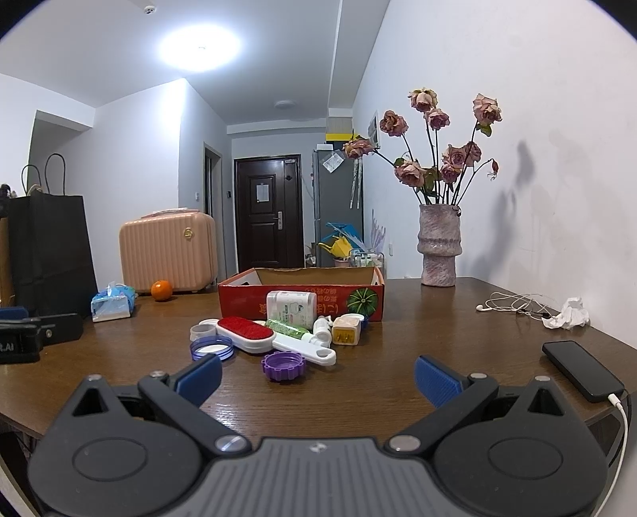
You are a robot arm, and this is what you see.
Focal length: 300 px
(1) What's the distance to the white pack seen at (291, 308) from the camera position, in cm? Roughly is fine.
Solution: 51 centimeters
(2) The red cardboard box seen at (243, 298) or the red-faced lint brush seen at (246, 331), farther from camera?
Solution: the red cardboard box
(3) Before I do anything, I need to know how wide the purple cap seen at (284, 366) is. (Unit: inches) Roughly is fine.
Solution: 2 inches
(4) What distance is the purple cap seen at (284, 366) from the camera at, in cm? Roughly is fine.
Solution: 35 centimeters
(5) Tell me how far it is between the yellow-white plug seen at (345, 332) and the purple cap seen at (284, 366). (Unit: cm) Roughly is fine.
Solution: 13 centimeters
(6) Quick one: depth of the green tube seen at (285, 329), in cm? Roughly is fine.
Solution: 46 centimeters
